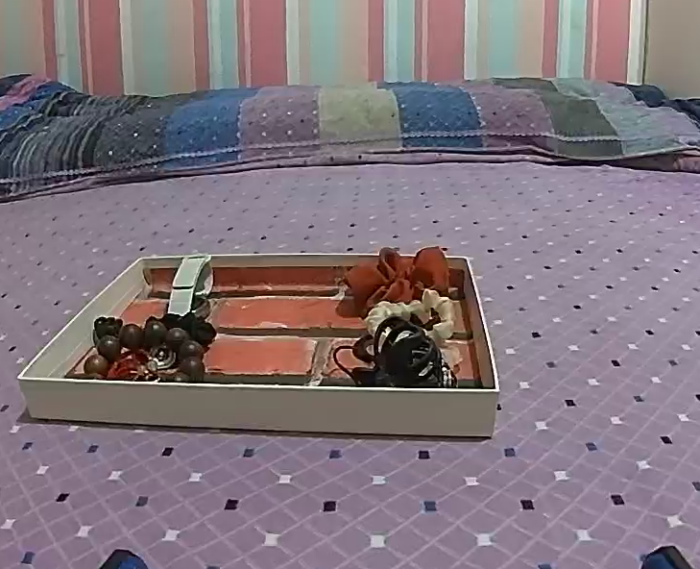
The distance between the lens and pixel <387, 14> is 169.2 centimetres.
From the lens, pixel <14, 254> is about 79.4 centimetres away.
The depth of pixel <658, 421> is 35.4 centimetres.
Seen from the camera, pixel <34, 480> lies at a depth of 31.8 centimetres.
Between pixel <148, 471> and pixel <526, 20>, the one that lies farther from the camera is pixel <526, 20>.
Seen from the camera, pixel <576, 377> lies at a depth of 41.6 centimetres.
